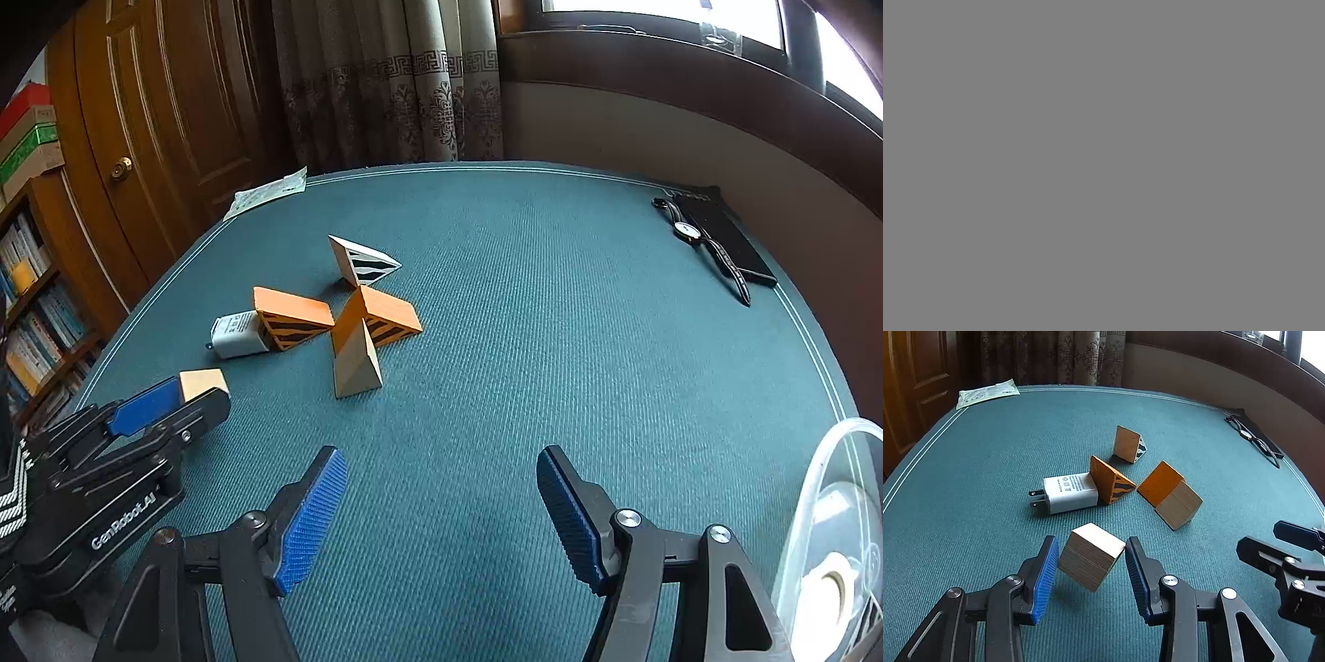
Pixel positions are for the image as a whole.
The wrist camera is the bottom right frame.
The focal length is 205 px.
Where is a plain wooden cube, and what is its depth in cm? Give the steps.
Pixel: (1091, 559)
Opposite edges: (1067, 540), (1111, 569)
Apparent size = √((1111 − 1067)² + (569 − 540)²) = 53 px
Physical size ≈ 3.0 cm
Depth = focal length × physical size / apparent size = 205 × 3.0 / 53 = 11.6 cm
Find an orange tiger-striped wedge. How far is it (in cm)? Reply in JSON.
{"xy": [1109, 479], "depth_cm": 17.1}
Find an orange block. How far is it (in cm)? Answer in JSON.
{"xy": [1160, 483], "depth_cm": 19.3}
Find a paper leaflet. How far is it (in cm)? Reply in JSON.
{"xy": [986, 392], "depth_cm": 39.4}
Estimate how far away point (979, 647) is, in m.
0.09
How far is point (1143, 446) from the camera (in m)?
0.24
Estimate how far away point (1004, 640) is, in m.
0.05
